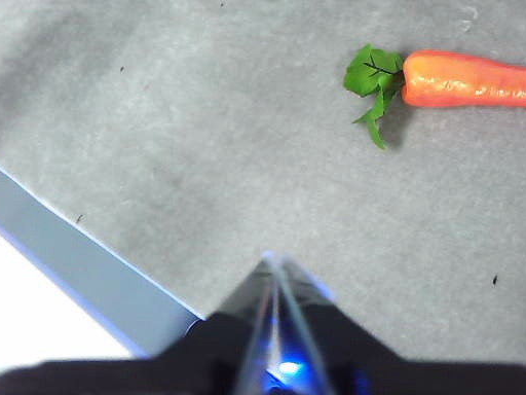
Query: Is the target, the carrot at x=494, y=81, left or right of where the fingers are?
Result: right
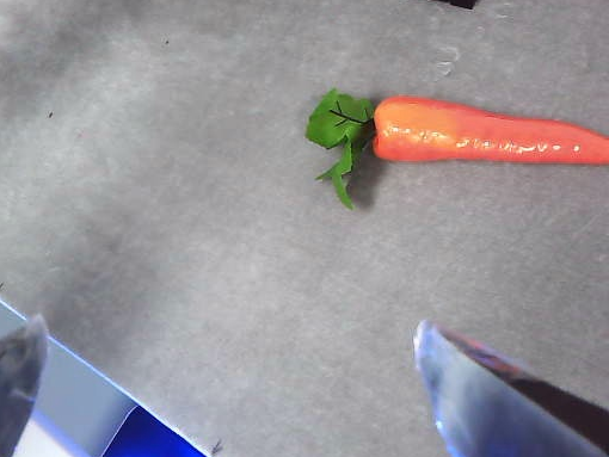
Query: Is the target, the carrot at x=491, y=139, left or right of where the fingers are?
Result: right
